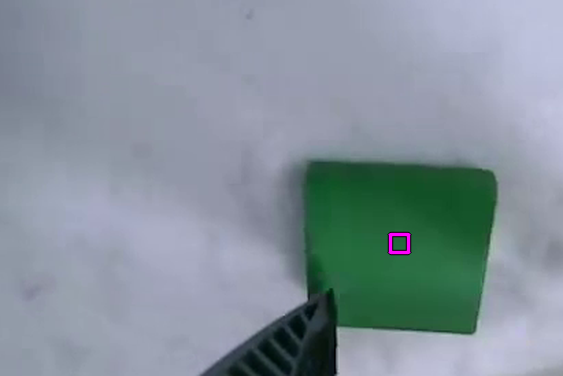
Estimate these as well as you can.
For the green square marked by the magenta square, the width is 1.4 in.
